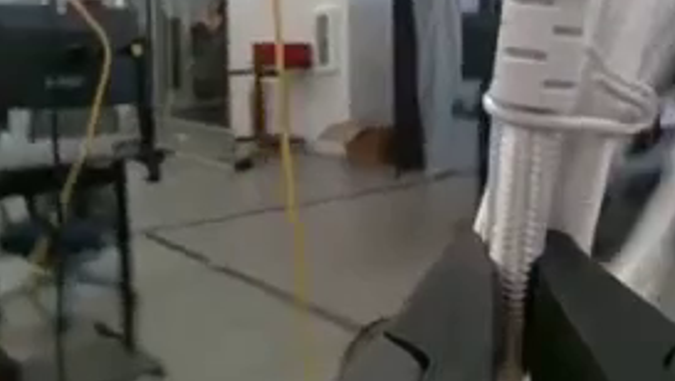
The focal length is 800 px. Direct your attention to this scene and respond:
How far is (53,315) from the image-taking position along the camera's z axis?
3.765 metres

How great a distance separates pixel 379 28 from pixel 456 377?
552.9 cm

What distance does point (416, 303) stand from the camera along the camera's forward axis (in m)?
0.083

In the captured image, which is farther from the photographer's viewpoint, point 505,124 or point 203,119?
point 203,119

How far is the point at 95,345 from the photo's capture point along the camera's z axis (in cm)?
356.8

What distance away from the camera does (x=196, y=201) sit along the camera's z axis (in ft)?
18.041

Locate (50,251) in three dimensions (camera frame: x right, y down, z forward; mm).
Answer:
(-1235, 255, 3679)

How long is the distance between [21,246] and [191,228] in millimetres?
1670

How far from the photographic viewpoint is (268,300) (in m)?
4.242

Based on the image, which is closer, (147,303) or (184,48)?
(147,303)

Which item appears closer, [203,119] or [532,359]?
[532,359]

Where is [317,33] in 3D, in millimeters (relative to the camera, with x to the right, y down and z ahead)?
(-127, -1088, 5518)

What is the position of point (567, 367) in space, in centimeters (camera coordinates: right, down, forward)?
(2.2, 1.7, 7.7)

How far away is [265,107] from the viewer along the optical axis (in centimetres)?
537.1

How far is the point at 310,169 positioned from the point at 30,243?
2720mm

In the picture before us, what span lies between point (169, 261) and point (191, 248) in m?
0.207

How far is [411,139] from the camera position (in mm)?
5591

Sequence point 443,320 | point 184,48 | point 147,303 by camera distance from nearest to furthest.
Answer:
point 443,320 → point 147,303 → point 184,48

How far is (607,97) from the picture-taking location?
10.0 centimetres

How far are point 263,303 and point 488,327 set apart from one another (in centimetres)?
418.5

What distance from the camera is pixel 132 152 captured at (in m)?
2.978

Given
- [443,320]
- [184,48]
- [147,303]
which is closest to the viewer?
[443,320]

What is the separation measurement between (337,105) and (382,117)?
32.1 centimetres
